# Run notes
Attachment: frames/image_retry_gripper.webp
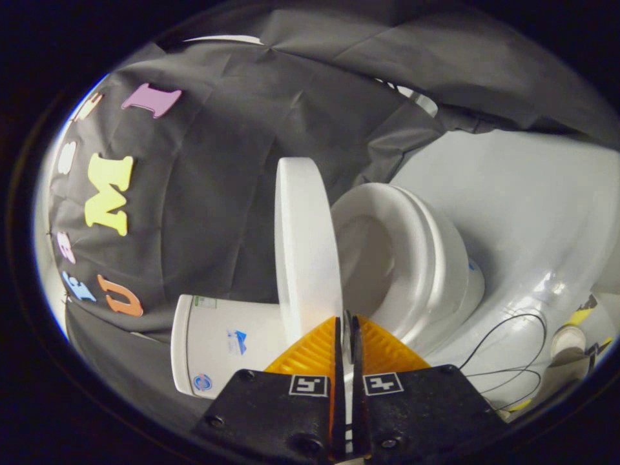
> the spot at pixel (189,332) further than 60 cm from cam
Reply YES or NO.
NO
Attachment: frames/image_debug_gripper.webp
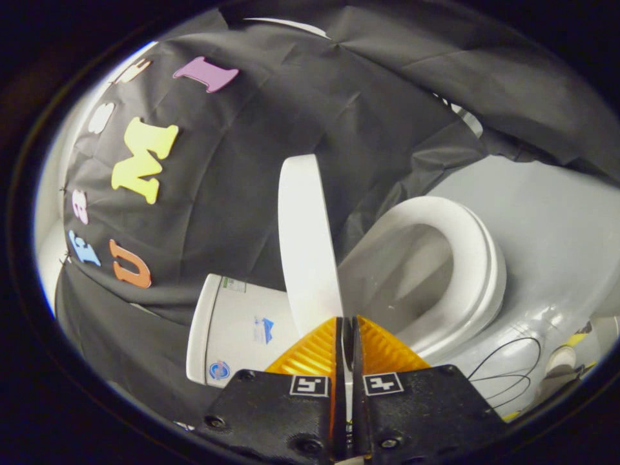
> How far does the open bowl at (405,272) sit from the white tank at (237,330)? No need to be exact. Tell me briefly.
About 44 cm.
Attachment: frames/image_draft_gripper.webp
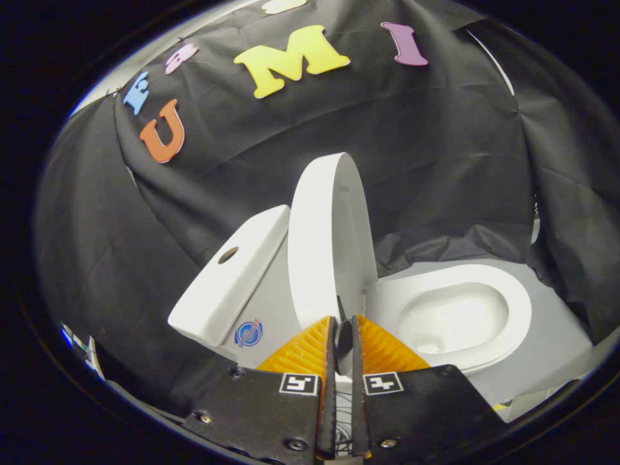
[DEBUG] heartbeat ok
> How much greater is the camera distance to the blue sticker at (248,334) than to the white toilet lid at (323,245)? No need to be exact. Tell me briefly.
About 11 cm.
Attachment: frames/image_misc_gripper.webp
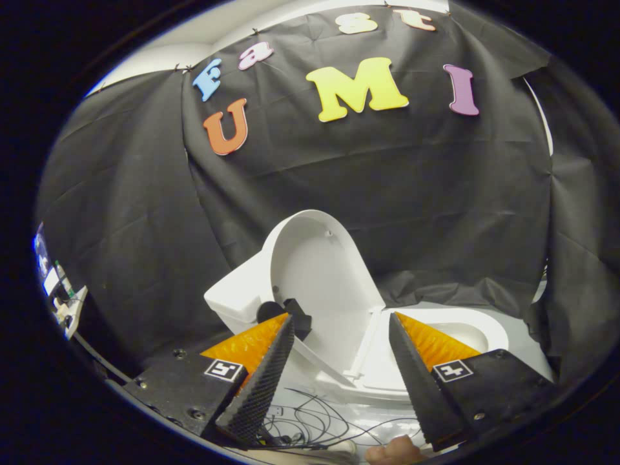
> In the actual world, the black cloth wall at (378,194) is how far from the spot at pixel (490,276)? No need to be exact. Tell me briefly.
approx 86 cm
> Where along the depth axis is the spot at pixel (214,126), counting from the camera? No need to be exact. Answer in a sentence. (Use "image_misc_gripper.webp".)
Its depth is about 100 cm.
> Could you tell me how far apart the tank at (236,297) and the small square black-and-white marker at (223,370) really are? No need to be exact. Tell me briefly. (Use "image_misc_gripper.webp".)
Looks like 25 cm.
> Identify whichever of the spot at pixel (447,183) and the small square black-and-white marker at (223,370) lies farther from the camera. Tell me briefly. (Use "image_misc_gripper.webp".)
The spot at pixel (447,183).
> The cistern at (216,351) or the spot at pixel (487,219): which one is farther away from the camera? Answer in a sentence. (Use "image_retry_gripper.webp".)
That's the spot at pixel (487,219).
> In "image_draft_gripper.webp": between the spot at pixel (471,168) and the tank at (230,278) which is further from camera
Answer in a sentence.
The spot at pixel (471,168) is the farther one.
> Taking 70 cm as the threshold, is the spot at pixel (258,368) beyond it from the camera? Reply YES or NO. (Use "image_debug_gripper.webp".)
NO
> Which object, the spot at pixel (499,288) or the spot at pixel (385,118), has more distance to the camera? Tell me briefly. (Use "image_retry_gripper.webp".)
Looks like the spot at pixel (385,118).
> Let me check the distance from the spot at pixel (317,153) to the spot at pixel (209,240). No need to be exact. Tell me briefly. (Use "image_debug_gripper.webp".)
~72 cm
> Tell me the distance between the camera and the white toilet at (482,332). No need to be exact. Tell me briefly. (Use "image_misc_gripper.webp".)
Close to 35 cm.
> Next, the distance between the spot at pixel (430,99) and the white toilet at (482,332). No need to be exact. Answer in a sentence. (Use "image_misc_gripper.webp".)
My estimate is 103 cm.
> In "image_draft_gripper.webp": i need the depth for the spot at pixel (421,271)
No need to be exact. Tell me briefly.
About 100 cm from the camera.
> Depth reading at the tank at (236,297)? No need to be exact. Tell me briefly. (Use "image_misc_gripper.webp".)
Approximately 31 cm.
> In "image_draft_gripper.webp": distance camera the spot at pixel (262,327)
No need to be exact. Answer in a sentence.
The camera is 28 cm from the spot at pixel (262,327).
